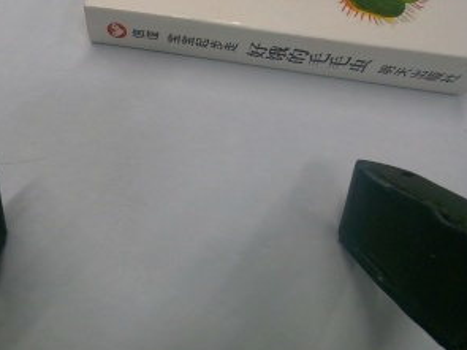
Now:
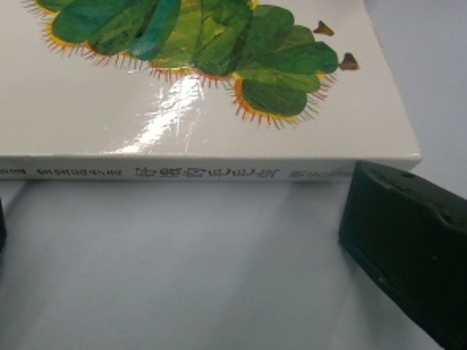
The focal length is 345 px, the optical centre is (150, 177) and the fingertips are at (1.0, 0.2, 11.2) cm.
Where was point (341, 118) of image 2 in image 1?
[434, 23]
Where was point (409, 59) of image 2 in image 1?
out of view
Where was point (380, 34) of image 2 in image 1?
out of view
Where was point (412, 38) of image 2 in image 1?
out of view
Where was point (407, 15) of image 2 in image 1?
out of view
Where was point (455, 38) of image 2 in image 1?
out of view
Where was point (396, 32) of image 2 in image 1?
out of view
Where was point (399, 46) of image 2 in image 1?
out of view
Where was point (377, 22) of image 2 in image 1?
out of view
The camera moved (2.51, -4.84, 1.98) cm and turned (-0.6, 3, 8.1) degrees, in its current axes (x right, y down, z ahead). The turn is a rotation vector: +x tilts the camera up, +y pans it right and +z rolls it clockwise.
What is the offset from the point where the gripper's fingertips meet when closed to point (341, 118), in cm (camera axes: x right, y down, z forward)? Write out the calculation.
Match in image 1: (434, 23)
Lens distortion: small
With the camera's turn undone = (434, 23) rotated by (0.6, -3, -8.1) degrees = (383, -11)
Parallax in y = -11 - 118 = -129 px
Pixels from centre = -11 - 177 = -188 px
Depth = (focal length * move down - pixels from centre * move ahead) / parallax = (345 * (-4.84) - (-188) * 1.98) / (-129) = (-1669.8 - (-372.24)) / (-129) = -1297.56 / (-129) = 10.1 cm
Right of the camera = (x - centre x) * depth / focal length = (341 - 150) * 10.1 / 345 = 5.6 cm
Down from the camera = (y - centre y) * depth / focal length = (118 - 177) * 10.1 / 345 = -1.7 cm
From the fingertips = (right, down, depth) - fingertips = (5.6, -1.7, 10.1) - (1.0, 0.2, 11.2) = (4.6, -1.9, -1.1) cm
Between the fingers? no
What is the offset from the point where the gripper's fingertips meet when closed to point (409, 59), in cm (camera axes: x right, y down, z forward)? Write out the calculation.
Match in image 1: out of view, so can't triangulate
Depth ≈ 12.1 cm
Right of the camera = (x - centre x) * depth / focal length = (409 - 150) * 12.1 / 345 = 9.1 cm
Down from the camera = (y - centre y) * depth / focal length = (59 - 177) * 12.1 / 345 = -4.1 cm
From the fingertips = (right, down, depth) - fingertips = (9.1, -4.1, 12.1) - (1.0, 0.2, 11.2) = (8.1, -4.3, 0.9) cm
Between the fingers? no
